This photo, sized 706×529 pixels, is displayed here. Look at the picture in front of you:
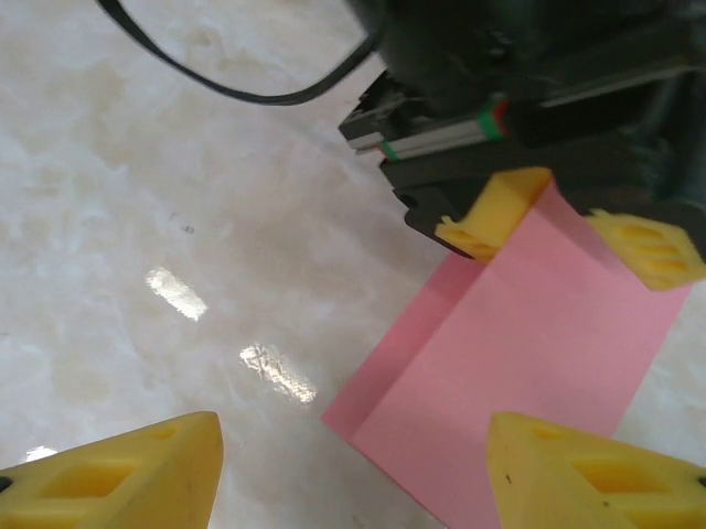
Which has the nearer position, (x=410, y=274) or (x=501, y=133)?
(x=501, y=133)

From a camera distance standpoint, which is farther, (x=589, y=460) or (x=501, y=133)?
(x=501, y=133)

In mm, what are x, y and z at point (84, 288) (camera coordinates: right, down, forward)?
(-112, 8, 178)

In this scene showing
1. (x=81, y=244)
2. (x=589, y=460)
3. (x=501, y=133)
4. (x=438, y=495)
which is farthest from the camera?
(x=81, y=244)

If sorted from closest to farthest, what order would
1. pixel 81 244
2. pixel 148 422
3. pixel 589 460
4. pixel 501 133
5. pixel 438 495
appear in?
pixel 589 460 → pixel 501 133 → pixel 438 495 → pixel 148 422 → pixel 81 244

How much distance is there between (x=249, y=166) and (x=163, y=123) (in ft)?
0.157

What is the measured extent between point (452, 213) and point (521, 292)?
0.036 meters

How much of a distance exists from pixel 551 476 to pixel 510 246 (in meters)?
0.090

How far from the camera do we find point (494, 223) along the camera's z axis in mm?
143

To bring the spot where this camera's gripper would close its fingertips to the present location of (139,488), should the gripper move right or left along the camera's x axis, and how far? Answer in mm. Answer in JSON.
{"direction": "left", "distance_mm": 31}

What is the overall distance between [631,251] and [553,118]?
0.046 meters

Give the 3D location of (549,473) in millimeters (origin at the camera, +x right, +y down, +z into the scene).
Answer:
(30, 31, 66)

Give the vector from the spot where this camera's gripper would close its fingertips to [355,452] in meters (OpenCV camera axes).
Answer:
(0.000, 0.035, 0.073)

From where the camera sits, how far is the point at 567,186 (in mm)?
99

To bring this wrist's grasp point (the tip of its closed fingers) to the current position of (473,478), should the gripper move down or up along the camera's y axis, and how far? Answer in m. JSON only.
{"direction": "down", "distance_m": 0.027}

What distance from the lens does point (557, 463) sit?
0.067 metres

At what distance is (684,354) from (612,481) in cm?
15.8

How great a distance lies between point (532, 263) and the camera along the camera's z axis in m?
0.145

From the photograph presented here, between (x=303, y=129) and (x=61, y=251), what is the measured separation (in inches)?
4.75

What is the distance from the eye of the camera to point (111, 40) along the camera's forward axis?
0.723ft

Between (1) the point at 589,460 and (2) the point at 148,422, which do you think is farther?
(2) the point at 148,422

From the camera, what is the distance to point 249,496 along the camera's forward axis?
15.8 centimetres

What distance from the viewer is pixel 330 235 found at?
0.195 m

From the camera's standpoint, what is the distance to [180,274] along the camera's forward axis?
0.183 metres

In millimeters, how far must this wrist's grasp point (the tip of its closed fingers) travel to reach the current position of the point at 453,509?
55

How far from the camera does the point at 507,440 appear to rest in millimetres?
82

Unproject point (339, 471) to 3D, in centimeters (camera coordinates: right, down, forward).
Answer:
(-0.5, 7.6, 16.3)
